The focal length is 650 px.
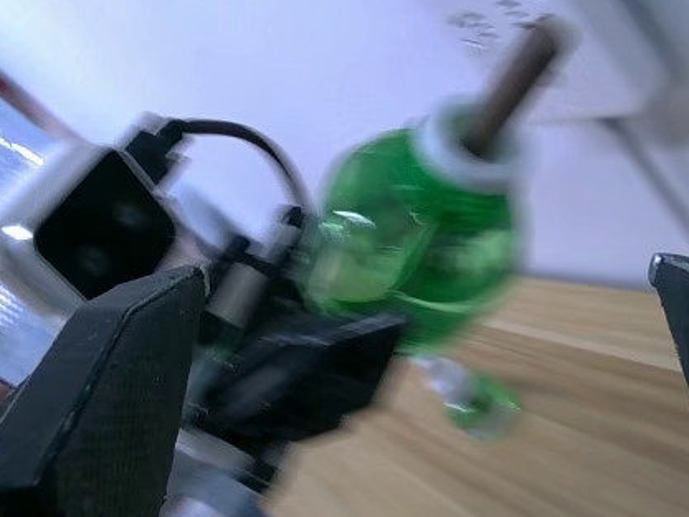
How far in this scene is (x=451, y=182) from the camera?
146 millimetres

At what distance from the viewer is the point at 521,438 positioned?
1.427 feet

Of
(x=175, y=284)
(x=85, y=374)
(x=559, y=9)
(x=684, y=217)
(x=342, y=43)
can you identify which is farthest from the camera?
(x=342, y=43)

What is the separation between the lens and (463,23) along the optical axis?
27.2 cm

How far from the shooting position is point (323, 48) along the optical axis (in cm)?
43.0

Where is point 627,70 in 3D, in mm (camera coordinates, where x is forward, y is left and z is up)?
(240, -110, 73)

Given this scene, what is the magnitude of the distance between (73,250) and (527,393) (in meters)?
0.351

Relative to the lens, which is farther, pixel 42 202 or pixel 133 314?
pixel 42 202

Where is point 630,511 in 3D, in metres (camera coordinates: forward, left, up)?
(0.344, -0.153, -0.135)

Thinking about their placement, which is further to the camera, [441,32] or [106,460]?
[441,32]

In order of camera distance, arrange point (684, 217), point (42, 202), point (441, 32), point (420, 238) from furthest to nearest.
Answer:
point (684, 217)
point (441, 32)
point (42, 202)
point (420, 238)

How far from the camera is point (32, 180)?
0.622ft

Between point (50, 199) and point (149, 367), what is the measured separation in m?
0.119

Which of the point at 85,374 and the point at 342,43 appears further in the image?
the point at 342,43

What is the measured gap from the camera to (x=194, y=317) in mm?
103

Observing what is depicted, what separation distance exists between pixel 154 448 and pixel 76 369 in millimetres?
19

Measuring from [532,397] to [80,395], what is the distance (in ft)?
1.384

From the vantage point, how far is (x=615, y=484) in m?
0.361

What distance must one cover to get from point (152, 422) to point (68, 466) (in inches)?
0.74

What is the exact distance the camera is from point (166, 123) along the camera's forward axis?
9.26 inches

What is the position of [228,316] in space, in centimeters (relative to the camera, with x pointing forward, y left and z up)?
(19.6, 3.4, -1.7)

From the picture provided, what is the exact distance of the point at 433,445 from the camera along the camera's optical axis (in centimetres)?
49.9

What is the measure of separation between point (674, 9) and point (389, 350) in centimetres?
18.9
